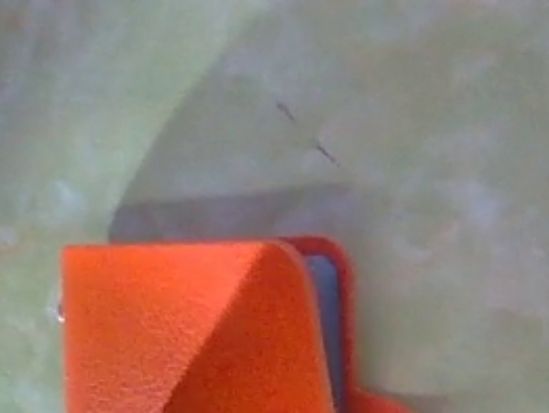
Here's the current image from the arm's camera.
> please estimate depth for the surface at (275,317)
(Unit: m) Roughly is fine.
~0.15 m
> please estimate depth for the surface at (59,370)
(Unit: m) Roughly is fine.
~0.20 m
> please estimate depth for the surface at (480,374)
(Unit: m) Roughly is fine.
~0.14 m
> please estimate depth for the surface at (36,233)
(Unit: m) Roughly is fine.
~0.21 m
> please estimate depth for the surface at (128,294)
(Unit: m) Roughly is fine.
~0.17 m
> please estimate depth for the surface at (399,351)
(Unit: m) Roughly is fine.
~0.15 m
